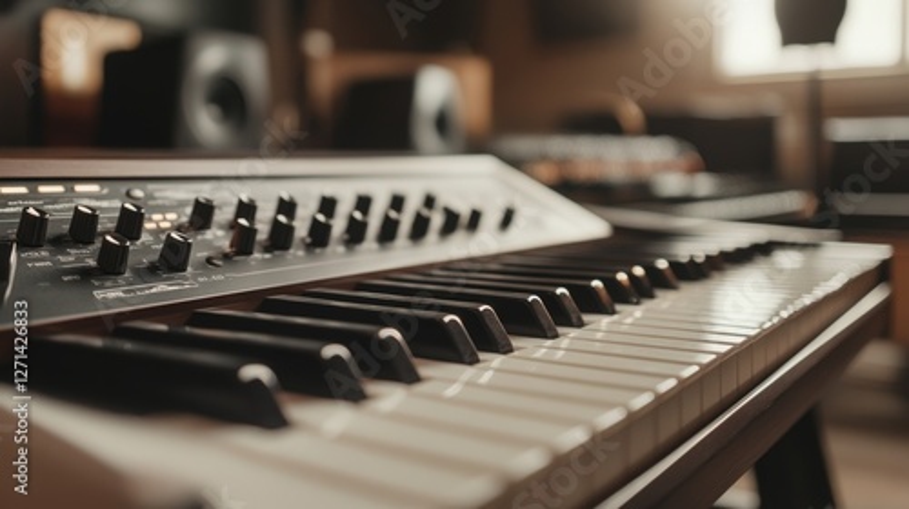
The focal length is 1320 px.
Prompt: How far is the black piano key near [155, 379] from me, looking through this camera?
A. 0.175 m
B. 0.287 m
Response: B.

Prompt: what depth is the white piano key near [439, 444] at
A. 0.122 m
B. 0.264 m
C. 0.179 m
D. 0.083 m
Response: B.

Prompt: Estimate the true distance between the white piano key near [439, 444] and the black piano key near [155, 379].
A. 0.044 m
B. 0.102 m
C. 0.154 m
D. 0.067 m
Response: D.

